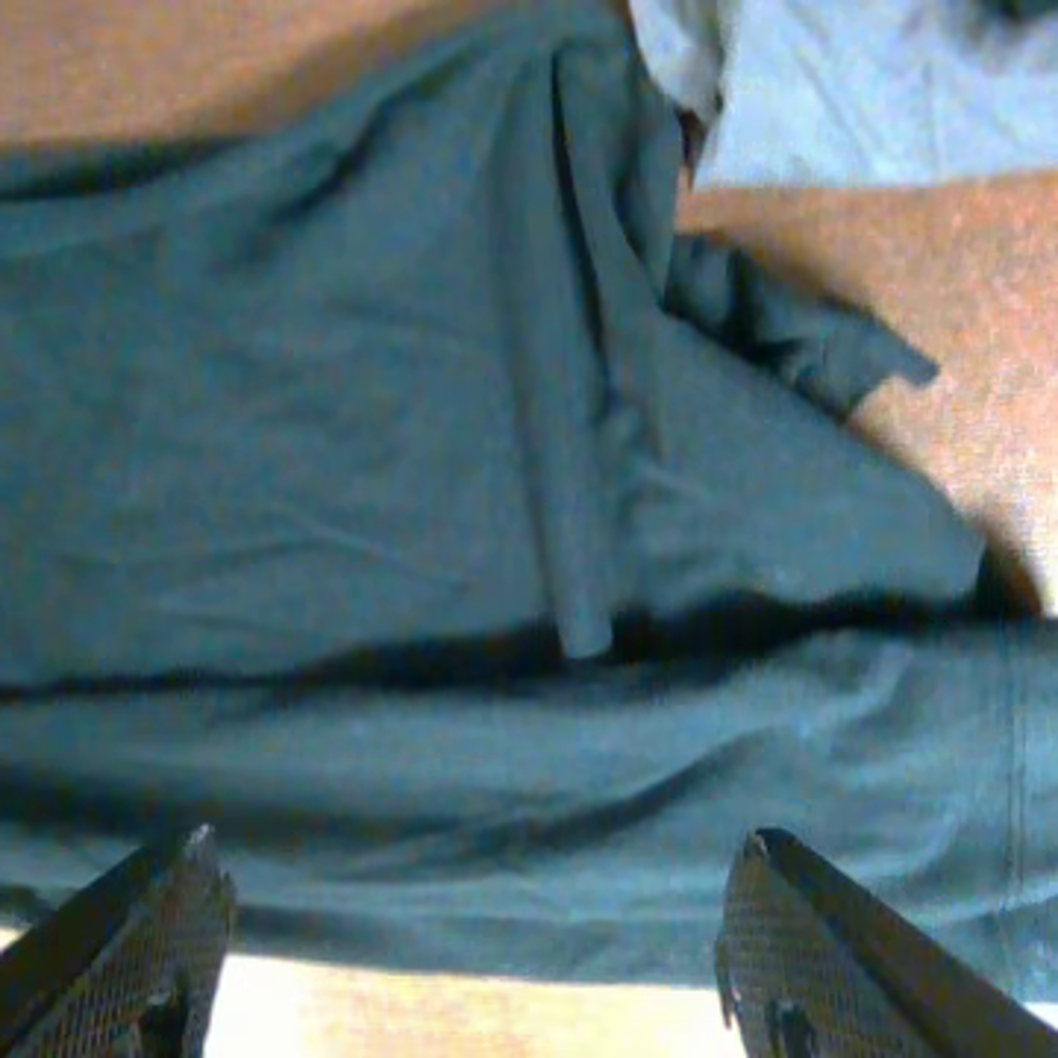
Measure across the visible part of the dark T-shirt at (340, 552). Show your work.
Actual size: about 30.0 cm
Opposite edges: (340, 95), (340, 959)
Size in the image = 959 - 95 = 864 px
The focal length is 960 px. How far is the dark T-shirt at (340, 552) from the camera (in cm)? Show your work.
Distance from the camera = focal length * actual size / size in the image = 960 * 30.0 / 864 = 33.3 cm
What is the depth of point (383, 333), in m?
0.31
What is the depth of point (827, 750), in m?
0.29
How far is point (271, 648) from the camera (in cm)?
33.7
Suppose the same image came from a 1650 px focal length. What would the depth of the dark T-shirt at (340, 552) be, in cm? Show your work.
Distance from the camera = focal length * actual size / size in the image = 1650 * 30.0 / 864 = 57.3 cm
